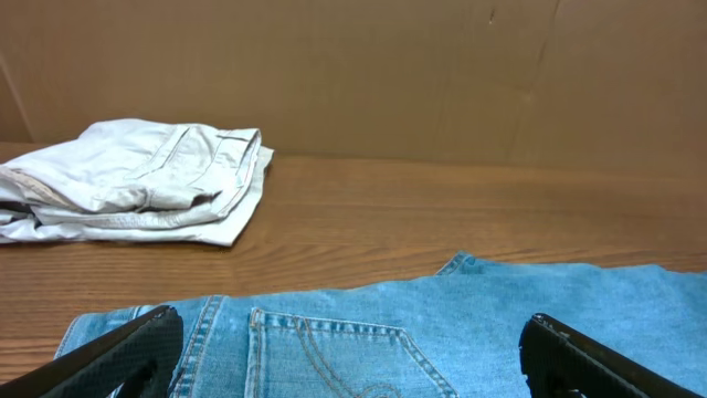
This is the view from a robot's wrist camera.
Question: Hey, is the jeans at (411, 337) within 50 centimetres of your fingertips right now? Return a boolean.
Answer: true

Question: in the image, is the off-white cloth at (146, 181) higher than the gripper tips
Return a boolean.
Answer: True.

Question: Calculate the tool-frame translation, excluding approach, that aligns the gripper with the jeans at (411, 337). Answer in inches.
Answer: Right 1.9 inches; down 6.4 inches.

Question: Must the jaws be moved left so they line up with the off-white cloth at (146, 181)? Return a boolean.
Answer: true

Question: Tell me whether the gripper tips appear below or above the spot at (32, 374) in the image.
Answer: Above.

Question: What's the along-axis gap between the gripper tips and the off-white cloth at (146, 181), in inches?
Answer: 12.1 inches.

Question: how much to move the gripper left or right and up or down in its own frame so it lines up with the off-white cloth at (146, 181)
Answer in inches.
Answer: Left 9.5 inches; down 3.5 inches.

